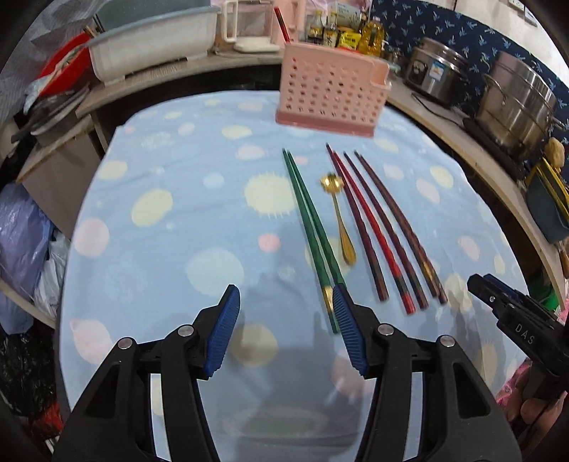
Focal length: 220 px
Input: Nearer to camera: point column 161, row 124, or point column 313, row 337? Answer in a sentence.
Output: Checking point column 161, row 124 against point column 313, row 337, the one with less depth is point column 313, row 337.
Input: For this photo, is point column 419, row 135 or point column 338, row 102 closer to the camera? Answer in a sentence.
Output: The nearer to the camera, of point column 419, row 135 and point column 338, row 102, is point column 338, row 102.
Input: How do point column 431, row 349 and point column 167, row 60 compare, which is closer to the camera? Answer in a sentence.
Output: For point column 431, row 349 versus point column 167, row 60, closer to the camera is point column 431, row 349.
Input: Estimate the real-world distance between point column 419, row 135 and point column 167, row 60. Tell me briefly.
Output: Straight-line distance, point column 419, row 135 to point column 167, row 60: 72.0cm.
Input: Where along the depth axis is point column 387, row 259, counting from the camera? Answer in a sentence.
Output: Point column 387, row 259 is at a depth of 20.3cm.
